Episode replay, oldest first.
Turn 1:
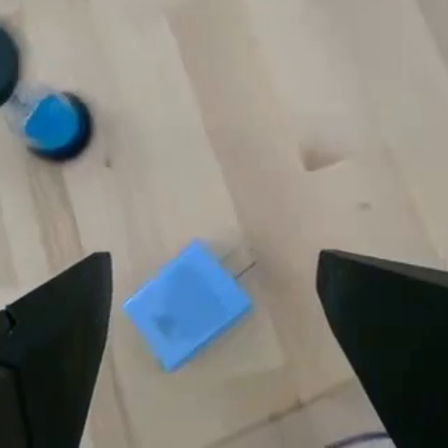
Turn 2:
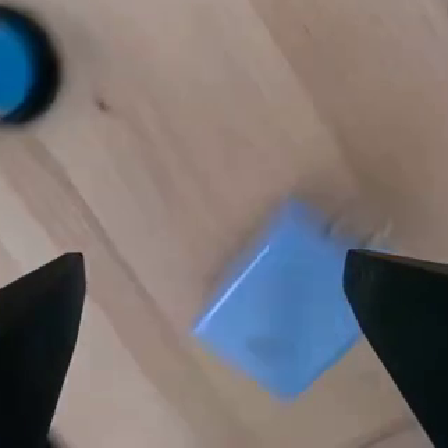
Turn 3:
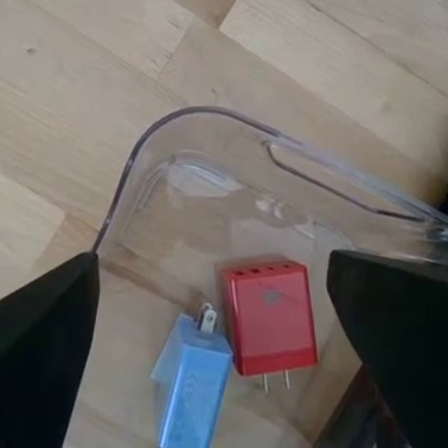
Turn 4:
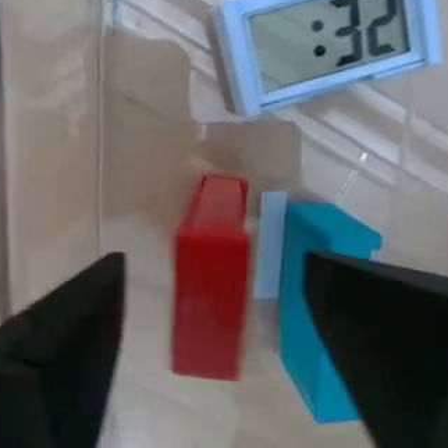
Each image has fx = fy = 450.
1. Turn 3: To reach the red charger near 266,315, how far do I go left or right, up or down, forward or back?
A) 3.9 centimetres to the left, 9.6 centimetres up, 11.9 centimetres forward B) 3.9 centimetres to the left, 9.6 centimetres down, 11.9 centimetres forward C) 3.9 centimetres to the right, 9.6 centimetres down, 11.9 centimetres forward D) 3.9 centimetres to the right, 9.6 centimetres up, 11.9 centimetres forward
C
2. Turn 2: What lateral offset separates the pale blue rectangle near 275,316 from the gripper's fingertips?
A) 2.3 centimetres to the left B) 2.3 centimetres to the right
B
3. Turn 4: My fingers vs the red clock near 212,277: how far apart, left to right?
0.3 centimetres to the left.
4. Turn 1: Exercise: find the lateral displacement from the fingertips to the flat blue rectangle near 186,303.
0.6 centimetres to the left.
